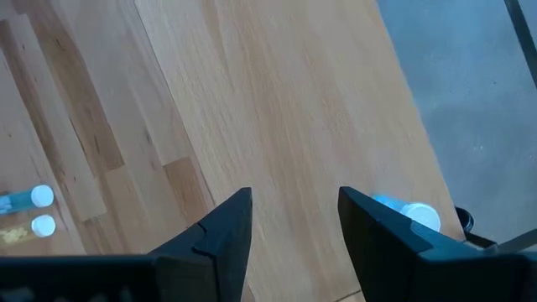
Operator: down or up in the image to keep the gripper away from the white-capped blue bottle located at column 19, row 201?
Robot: Up.
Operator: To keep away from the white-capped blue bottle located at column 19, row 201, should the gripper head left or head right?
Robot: Right.
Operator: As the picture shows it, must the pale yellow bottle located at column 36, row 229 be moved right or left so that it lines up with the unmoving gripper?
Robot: Right.
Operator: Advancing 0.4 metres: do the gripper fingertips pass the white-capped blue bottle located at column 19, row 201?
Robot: Yes.
